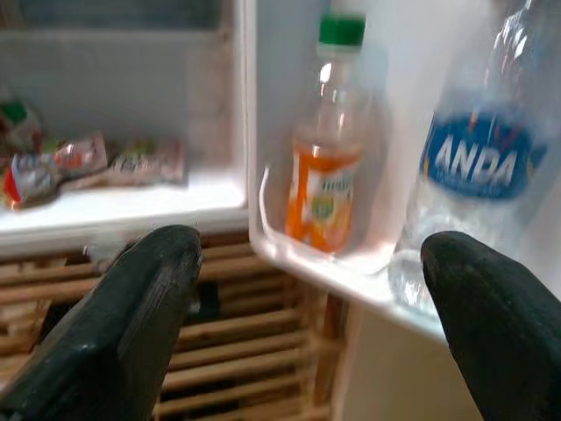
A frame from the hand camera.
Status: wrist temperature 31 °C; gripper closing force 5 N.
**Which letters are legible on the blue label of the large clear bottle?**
ANDA

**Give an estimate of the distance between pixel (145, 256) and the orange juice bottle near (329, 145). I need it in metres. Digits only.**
0.196

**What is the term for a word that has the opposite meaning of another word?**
An antonym

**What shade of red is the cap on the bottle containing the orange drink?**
The cap on that bottle is green, not red.

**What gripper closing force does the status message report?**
5 N

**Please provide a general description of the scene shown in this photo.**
Two dark gripper fingers are visible in front of an open white refrigerator. Its door holds a bottle of orange drink and a larger clear bottle, while several small packages lie on a shelf to the left. A slatted wooden structure appears below.

